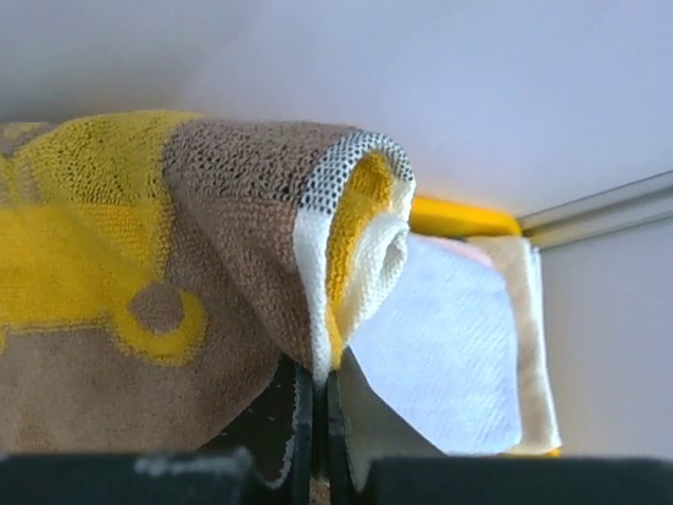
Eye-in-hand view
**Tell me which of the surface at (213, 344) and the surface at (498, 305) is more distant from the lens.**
I think the surface at (498, 305).

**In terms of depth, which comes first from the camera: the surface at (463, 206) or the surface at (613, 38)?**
The surface at (613, 38) is closer to the camera.

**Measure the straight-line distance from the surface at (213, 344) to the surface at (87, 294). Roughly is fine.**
I get 0.04 m.

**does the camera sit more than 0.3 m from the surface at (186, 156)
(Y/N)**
N.

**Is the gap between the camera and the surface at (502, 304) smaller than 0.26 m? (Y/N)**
N.

